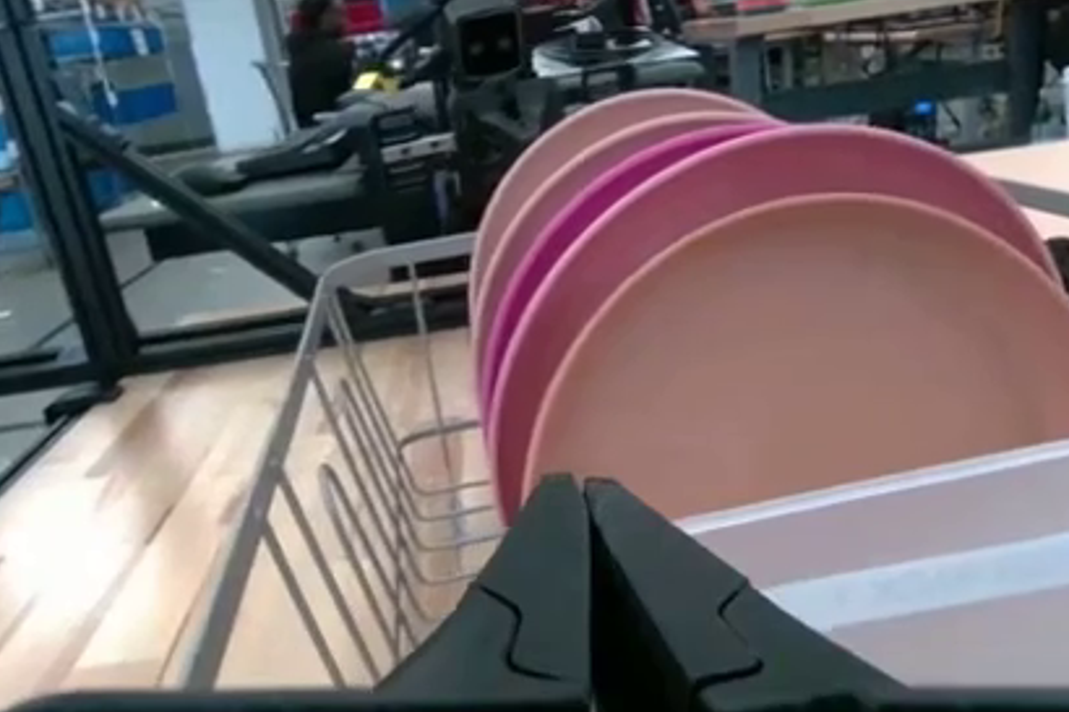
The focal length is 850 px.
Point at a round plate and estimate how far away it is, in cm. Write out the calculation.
Location: (843, 345)
Edge pixels: (546, 398), (1057, 291)
Span in pixels = √((1057 − 546)² + (398 − 291)²) = 522 px
True span ≈ 16.2 cm
Depth = focal length × true span / span in pixels = 850 × 16.2 / 522 = 26.4 cm
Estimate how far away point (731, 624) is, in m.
0.067
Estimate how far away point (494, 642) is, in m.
0.064
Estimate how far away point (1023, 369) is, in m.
0.265
